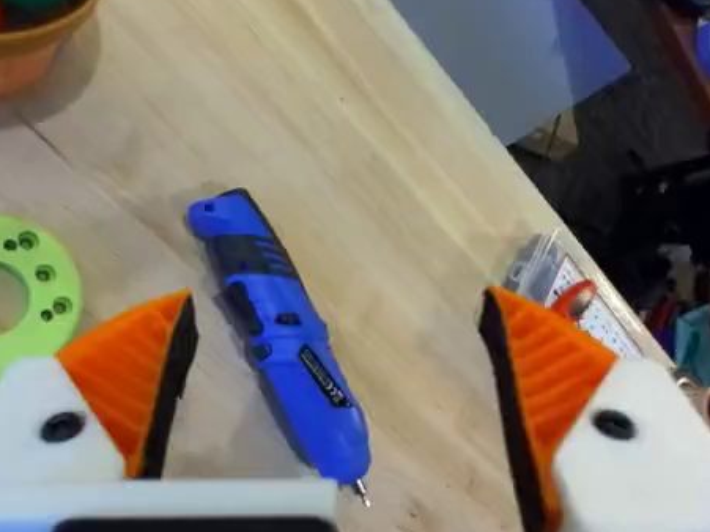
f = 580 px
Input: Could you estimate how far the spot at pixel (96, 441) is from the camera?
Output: Roughly 109mm.
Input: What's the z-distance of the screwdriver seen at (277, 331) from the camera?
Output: Somewhere near 349mm.
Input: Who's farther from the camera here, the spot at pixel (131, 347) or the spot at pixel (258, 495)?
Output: The spot at pixel (131, 347).
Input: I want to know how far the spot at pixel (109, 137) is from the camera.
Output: Approximately 344mm.
